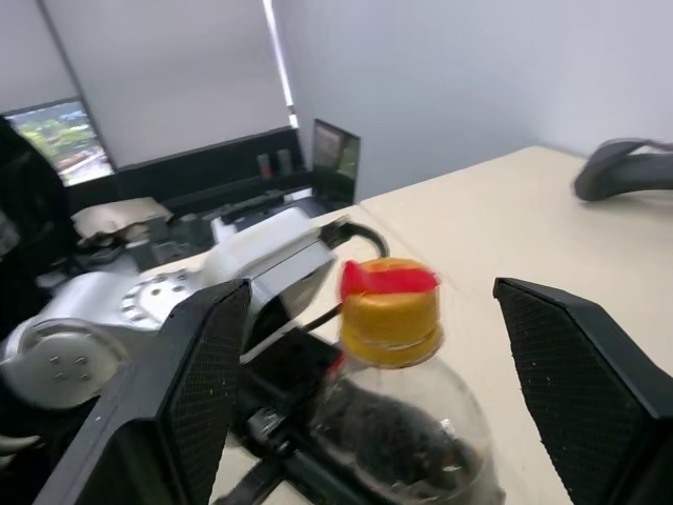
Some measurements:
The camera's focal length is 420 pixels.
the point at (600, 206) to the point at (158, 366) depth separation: 483 millimetres.
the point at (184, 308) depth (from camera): 78 millimetres.
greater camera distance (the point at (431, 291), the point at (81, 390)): The point at (81, 390).
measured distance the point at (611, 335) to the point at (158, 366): 75 millimetres.
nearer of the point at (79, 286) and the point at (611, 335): The point at (611, 335).
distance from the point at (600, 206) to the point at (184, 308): 617 millimetres.
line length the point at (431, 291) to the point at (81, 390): 199 millimetres.
